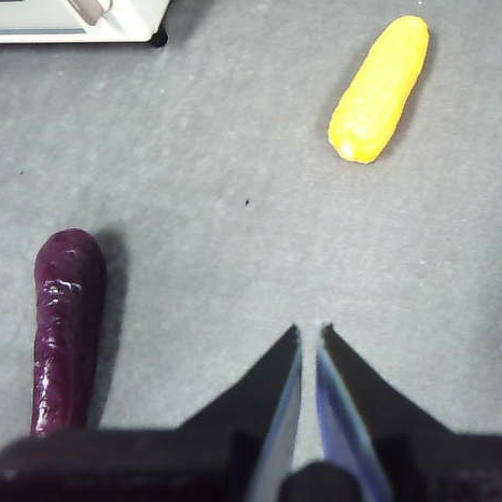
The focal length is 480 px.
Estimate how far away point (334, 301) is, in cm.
32.5
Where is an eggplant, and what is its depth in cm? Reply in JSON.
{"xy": [67, 324], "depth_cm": 31.4}
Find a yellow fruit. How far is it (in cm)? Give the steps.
Location: (381, 87)
Edges: (355, 74), (406, 101)
Size in pixels = √((406 − 355)² + (101 − 74)²) = 58 px
Actual size ≈ 4.2 cm
Depth = focal length × actual size ÷ size in pixels = 480 × 4.2 ÷ 58 = 34.8 cm
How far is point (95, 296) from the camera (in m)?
0.34
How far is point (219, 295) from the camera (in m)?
0.34
